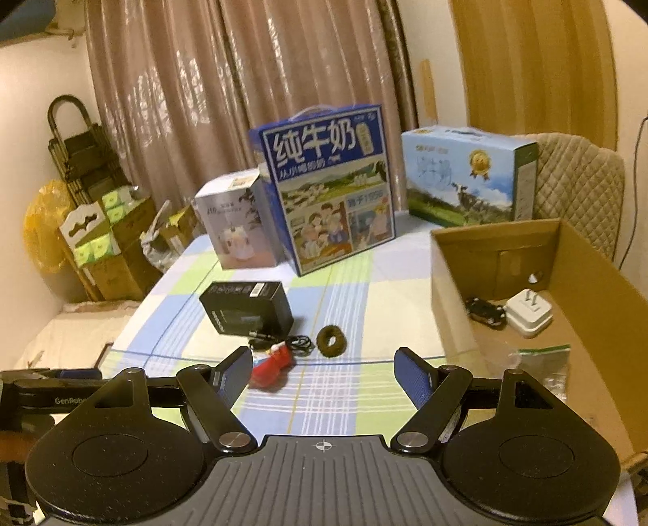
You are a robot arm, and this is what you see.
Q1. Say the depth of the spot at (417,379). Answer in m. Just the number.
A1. 0.099

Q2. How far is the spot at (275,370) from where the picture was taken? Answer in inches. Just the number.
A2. 14.4

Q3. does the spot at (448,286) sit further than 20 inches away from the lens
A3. Nope

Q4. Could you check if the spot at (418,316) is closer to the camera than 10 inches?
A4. Nope

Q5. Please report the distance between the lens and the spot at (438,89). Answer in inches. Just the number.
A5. 29.9

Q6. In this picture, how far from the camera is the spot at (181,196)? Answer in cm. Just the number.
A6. 167.1

